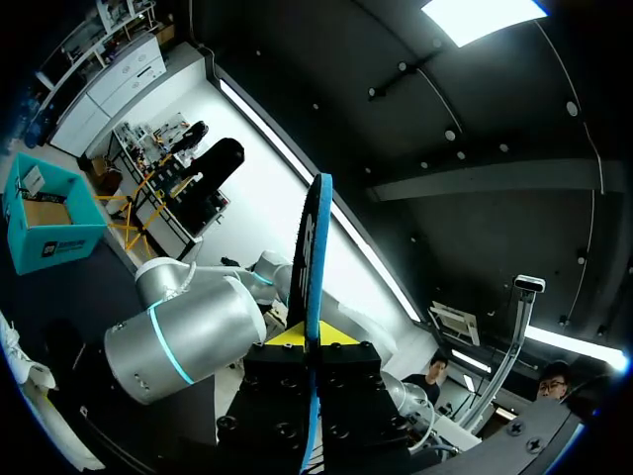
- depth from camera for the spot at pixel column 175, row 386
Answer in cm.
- Close to 14.5 cm.
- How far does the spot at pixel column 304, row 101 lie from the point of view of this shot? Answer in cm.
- 282.1 cm.
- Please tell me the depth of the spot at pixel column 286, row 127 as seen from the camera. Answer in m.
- It's about 2.817 m away.
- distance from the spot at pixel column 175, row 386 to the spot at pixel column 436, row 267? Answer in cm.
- My estimate is 420.0 cm.
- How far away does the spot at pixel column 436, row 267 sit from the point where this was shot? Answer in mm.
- It's roughly 3513 mm from the lens.
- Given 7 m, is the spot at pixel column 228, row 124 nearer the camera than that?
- yes
